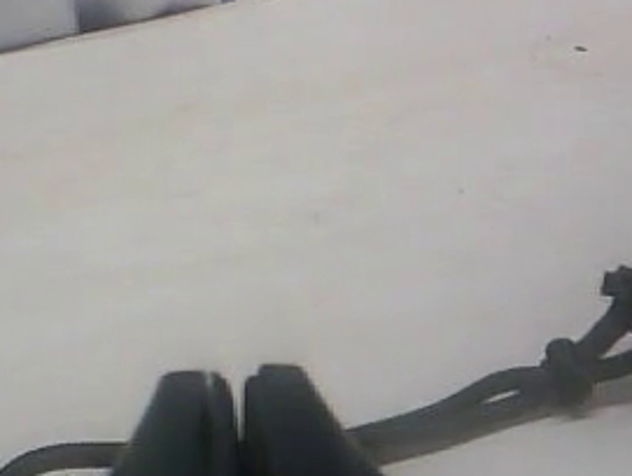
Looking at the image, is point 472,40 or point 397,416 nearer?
point 397,416

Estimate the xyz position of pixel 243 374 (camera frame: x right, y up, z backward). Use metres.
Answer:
(-0.007, -0.013, -0.110)

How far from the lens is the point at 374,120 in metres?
0.540

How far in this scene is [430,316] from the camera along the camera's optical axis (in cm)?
42.2

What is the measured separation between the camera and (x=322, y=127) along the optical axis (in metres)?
0.542

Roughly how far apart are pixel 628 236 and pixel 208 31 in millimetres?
297

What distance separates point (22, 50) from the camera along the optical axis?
0.671m

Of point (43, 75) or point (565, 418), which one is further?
point (43, 75)

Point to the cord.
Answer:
(537,393)

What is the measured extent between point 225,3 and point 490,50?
0.594ft

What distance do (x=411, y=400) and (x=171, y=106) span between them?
0.252m

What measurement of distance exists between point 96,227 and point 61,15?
0.729 feet

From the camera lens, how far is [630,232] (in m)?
0.443

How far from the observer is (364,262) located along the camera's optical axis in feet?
1.486

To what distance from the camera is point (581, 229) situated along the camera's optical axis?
0.449 m

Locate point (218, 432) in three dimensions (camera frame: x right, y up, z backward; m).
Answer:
(-0.008, -0.017, -0.098)

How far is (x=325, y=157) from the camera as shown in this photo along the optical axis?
0.520m

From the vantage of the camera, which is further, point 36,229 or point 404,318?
point 36,229
